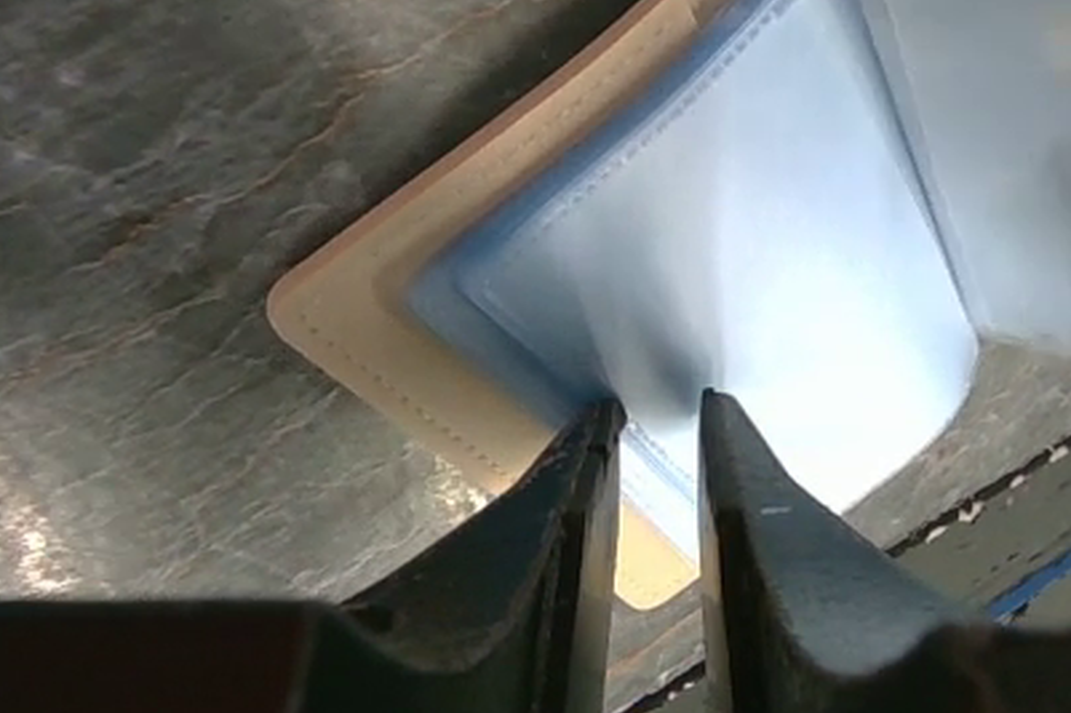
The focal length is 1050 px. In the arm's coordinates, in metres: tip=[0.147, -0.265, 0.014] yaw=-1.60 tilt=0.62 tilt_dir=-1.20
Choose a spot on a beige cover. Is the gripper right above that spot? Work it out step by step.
Beige cover: pixel (337, 305)
Going straight down, the gripper lands at: (650, 421)
Gap right in the image ≈ -0.038 m
Gap up in the image ≈ 0.033 m
Image right, in the arm's axes = (cos(yaw), sin(yaw)) = (cos(-1.60), sin(-1.60)) = (-0.029, -1.000)
Image up, in the arm's axes = (-sin(yaw), cos(yaw)) = (1.000, -0.029)
Move = gap right × image right + gap up × image up = -0.038 × (-0.029, -1.000) + 0.033 × (1.000, -0.029) = (0.034, 0.037) m
New position = tip + move = (0.147, -0.265) + (0.034, 0.037) = (0.181, -0.228) m
Distance to move = √(0.034² + 0.037²) = 0.050 m
Lined up (within 0.02 m)? 0.050 ≥ 0.02, so no
